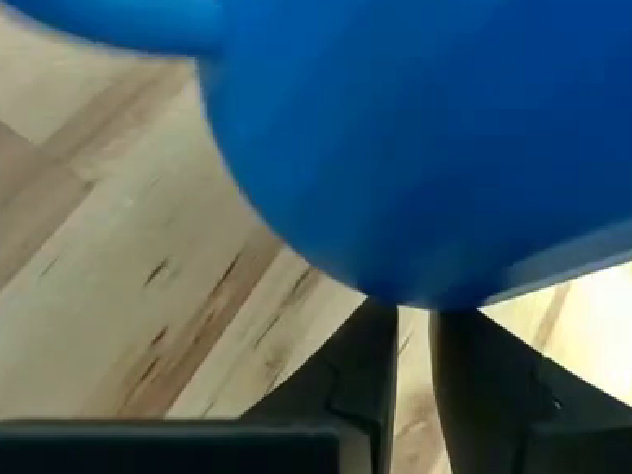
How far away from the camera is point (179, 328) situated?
13.5 centimetres

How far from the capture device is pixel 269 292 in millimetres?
144

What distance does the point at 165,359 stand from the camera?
0.13m

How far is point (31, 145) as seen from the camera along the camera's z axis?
127 millimetres

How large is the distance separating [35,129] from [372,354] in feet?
0.32

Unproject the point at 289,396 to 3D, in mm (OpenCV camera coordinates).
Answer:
(-3, 19, 64)

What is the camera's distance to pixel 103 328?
0.13 m

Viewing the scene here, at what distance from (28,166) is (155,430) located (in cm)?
10.9

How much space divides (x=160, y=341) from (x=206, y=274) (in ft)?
0.06

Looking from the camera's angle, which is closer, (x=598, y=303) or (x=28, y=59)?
(x=28, y=59)

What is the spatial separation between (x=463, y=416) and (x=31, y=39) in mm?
126

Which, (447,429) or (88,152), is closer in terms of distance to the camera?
(447,429)

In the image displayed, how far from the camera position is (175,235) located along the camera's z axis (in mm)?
137

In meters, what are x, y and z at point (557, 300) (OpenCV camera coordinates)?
(0.088, 0.023, 0.185)

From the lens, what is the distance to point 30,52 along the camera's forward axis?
129 mm

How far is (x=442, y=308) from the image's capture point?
9.0 centimetres

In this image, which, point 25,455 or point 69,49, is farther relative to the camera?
point 69,49

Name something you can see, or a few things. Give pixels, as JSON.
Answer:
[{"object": "handle", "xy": [127, 0]}]
